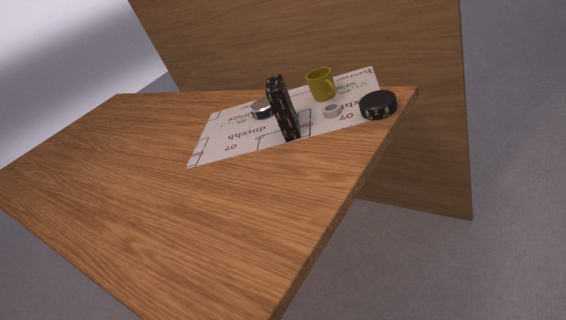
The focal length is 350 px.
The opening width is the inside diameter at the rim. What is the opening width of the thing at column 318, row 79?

0.06 m

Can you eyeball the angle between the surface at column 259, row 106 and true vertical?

89 deg

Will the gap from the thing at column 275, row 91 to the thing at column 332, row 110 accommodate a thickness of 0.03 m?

yes

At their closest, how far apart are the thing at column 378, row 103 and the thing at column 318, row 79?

0.09 m

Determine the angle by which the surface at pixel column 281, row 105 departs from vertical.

0 deg

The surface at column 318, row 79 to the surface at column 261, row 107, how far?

0.18 m

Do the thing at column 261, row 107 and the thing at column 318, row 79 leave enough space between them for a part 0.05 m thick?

yes

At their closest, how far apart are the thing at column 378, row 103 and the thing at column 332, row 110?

0.05 m

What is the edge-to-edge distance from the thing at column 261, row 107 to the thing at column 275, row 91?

0.08 m

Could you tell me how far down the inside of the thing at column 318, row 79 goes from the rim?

0.07 m

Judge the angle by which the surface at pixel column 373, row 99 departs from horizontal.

0 deg

